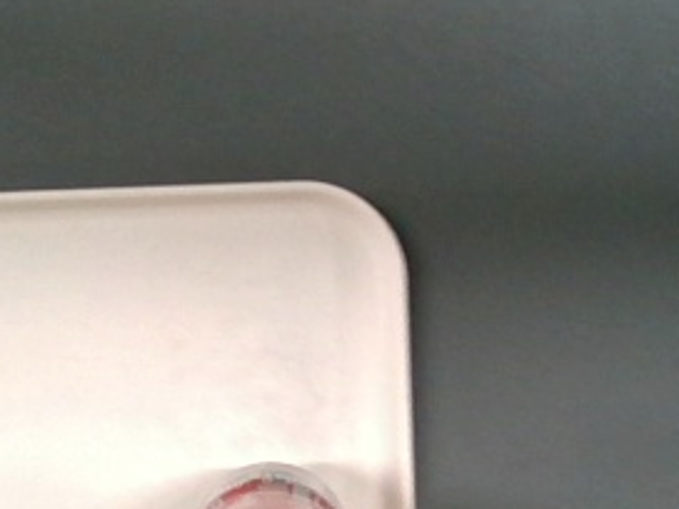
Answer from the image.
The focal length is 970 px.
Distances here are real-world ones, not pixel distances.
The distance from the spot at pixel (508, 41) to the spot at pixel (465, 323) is 10.3 centimetres.
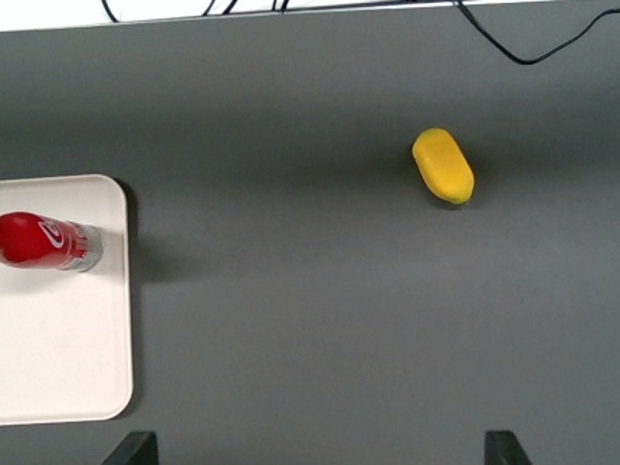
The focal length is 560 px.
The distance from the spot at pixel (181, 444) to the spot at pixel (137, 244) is 22.4 centimetres.
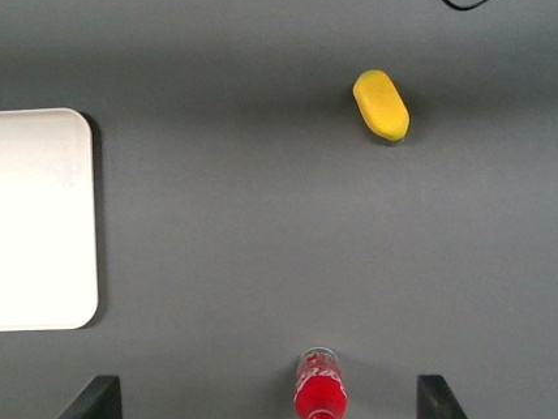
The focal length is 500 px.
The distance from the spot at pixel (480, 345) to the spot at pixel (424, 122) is 27.6 centimetres.
